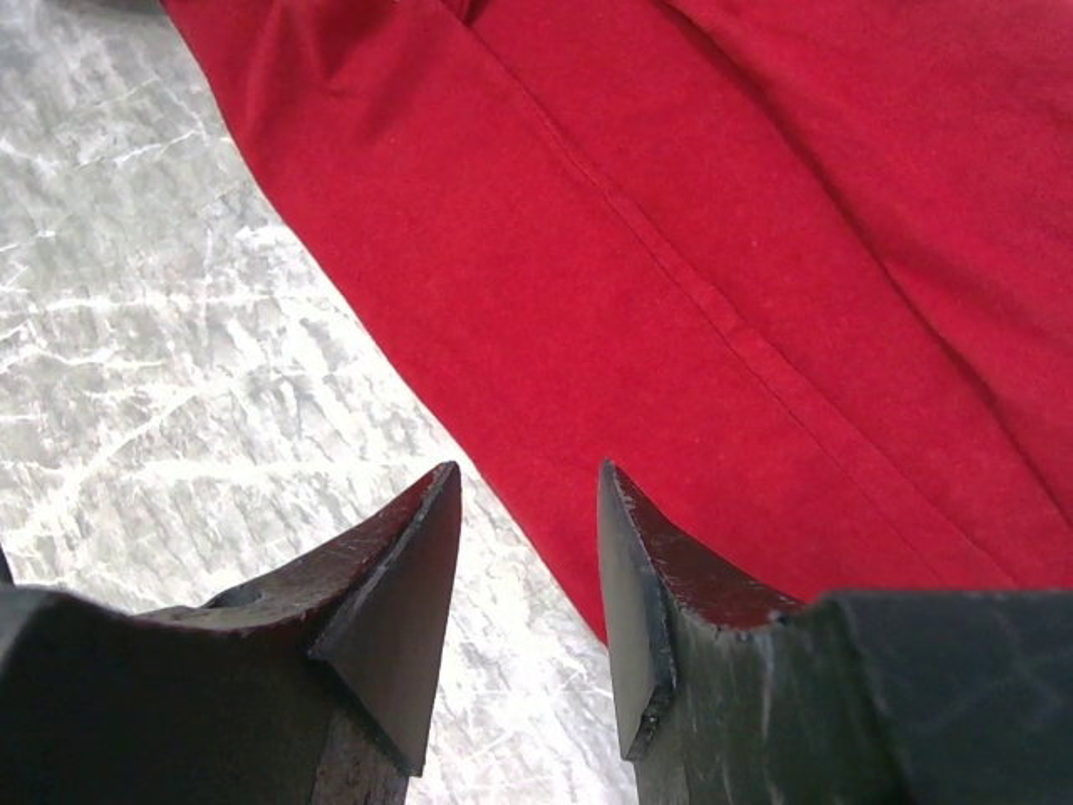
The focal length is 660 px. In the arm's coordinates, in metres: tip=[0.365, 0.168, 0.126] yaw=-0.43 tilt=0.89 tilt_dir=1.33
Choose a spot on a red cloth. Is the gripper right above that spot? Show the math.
Red cloth: pixel (740, 250)
Where the gripper would land: (603, 445)
Error right in the image ≈ 0.050 m
Error up in the image ≈ 0.073 m
Image right, in the arm's axes = (cos(yaw), sin(yaw)) = (cos(-0.43), sin(-0.43)) = (0.909, -0.417)
Image up, in the arm's axes = (-sin(yaw), cos(yaw)) = (0.417, 0.909)
Move = error right × image right + error up × image up = 0.050 × (0.909, -0.417) + 0.073 × (0.417, 0.909) = (0.076, 0.046) m
New position = tip + move = (0.365, 0.168) + (0.076, 0.046) = (0.441, 0.214) m
Distance to move = √(0.076² + 0.046²) = 0.089 m
Lined up (within 0.02 m)? 0.089 ≥ 0.02, so no
